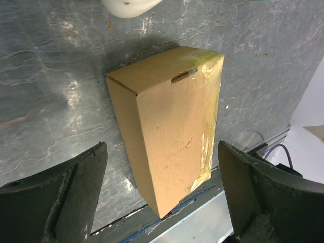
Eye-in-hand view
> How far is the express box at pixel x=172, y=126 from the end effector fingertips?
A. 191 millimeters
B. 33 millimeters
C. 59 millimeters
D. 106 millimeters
B.
